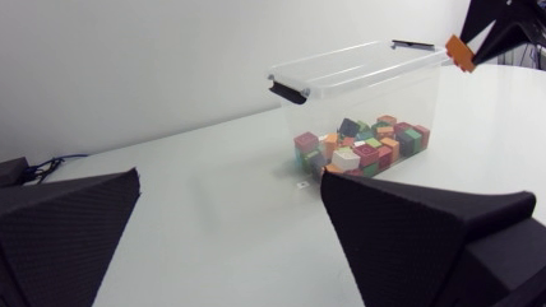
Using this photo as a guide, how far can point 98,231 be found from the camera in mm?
75

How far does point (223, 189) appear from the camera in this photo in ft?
1.622

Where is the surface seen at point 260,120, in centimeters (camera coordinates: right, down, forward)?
(-3.1, -8.6, 75.3)

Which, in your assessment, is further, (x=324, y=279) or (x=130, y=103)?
(x=130, y=103)

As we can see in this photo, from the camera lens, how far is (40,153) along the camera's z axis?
0.656m

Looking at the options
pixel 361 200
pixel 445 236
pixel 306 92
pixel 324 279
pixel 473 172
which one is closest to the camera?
pixel 445 236

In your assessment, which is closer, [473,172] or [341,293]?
[341,293]

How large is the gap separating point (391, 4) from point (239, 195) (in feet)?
2.561

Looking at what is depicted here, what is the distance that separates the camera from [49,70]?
574 mm

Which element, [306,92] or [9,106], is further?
[9,106]

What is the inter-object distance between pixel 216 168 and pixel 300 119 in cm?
21.4

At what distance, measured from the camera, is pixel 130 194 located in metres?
0.099

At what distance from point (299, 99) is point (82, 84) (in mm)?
600

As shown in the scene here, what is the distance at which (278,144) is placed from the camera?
2.012ft

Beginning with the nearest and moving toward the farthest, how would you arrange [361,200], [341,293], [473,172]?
[361,200] → [341,293] → [473,172]

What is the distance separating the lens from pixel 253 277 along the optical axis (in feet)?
1.056

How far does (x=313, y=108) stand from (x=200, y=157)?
1.060ft

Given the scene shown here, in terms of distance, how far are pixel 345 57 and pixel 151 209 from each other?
45.0cm

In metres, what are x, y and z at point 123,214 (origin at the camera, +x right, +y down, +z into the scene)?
(-0.053, 0.024, 0.093)

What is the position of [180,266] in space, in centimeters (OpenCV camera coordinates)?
(-11.3, 15.2, 34.5)

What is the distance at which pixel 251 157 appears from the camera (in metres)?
0.583

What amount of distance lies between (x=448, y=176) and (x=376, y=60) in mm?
279

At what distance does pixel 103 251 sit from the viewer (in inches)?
3.09
